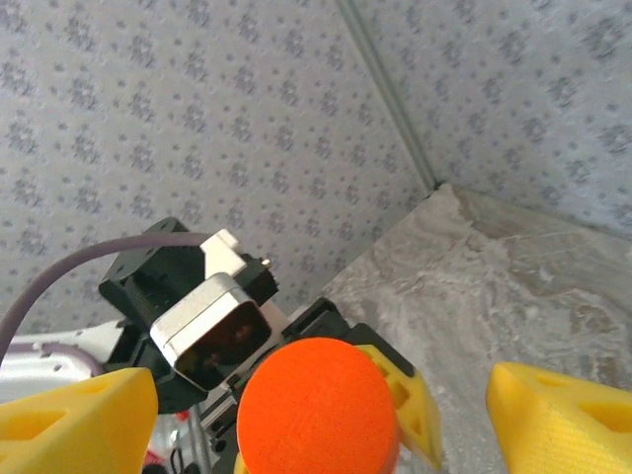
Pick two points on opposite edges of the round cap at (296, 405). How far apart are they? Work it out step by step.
Physical size: about 4.8 cm
Opposite edges: (240, 405), (392, 405)
Size in pixels = 392 - 240 = 152 px
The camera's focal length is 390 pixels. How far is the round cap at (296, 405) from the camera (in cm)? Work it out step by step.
Distance = focal length * physical size / size in pixels = 390 * 4.8 / 152 = 12.3 cm
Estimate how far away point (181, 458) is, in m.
0.685
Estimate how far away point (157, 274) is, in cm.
23.8
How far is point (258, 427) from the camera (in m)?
0.117
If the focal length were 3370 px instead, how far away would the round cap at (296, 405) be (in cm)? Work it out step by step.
Distance = focal length * physical size / size in pixels = 3370 * 4.8 / 152 = 106.4 cm
